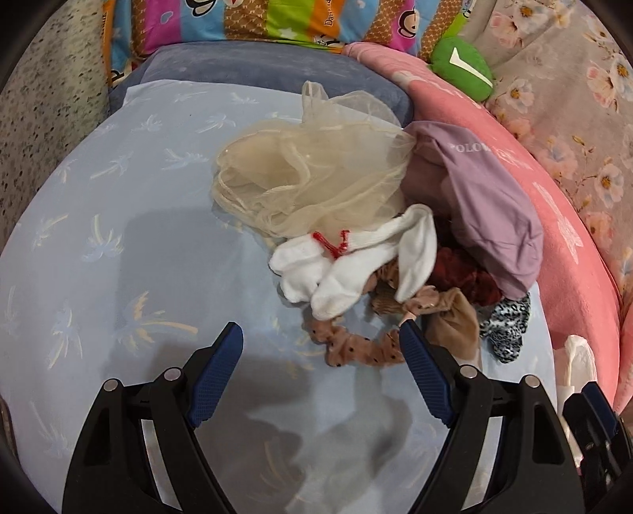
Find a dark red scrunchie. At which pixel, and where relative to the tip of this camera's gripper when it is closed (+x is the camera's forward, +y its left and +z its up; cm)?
(463, 277), offset (0.9, -9.3, 2.3)

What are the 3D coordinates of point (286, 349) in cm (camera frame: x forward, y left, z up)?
(13.2, 2.0, -5.2)

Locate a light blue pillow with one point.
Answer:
[99, 237]

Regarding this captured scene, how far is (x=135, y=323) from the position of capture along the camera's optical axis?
4.36 inches

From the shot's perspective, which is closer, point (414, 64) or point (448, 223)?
point (448, 223)

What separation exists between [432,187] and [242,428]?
0.185m

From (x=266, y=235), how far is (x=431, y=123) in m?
0.148

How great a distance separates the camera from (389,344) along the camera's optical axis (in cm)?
12.6

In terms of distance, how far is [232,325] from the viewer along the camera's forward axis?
3.98 inches

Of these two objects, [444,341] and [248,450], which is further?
[444,341]

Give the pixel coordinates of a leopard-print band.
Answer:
(506, 324)

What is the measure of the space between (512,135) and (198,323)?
1340 millimetres

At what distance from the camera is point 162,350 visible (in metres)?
0.109

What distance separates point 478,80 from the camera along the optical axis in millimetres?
730

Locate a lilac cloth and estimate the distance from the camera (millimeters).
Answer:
(487, 206), 117 millimeters

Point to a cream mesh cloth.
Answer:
[309, 178]

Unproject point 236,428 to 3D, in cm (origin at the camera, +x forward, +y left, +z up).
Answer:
(10.1, 4.6, -9.1)

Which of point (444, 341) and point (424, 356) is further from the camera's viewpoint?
point (444, 341)

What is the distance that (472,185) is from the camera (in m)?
0.118

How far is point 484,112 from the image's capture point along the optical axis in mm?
678

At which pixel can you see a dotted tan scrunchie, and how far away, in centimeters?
(356, 348), 12.9 centimeters

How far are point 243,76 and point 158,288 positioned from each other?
44.1 centimetres

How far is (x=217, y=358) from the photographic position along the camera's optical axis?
81 mm
